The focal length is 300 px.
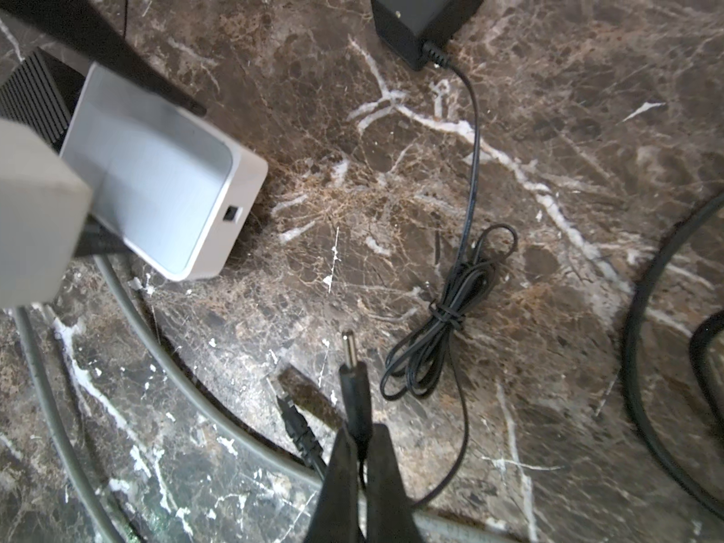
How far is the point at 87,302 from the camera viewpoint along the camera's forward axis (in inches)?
7.99

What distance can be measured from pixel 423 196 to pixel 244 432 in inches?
6.15

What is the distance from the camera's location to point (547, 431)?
0.461 ft

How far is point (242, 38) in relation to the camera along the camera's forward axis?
19.7 centimetres

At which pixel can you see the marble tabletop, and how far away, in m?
(540,140), 0.153 m

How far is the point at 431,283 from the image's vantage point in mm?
157

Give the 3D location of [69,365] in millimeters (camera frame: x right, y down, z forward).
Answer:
(-192, 58, 201)

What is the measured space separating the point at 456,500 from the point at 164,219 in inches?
7.39

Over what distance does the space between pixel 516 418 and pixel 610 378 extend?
4.5cm

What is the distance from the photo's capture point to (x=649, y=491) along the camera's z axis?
130 millimetres

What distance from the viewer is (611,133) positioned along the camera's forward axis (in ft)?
0.480

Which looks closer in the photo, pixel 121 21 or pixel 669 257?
pixel 669 257

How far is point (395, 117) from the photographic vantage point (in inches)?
6.69

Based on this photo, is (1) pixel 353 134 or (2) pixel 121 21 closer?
(1) pixel 353 134

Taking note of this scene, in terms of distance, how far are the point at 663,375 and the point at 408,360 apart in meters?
0.111

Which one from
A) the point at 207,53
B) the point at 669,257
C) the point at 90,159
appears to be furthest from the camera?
the point at 207,53

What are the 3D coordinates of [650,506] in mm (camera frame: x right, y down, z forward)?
(123, 94, 130)

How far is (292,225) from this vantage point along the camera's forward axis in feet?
0.579
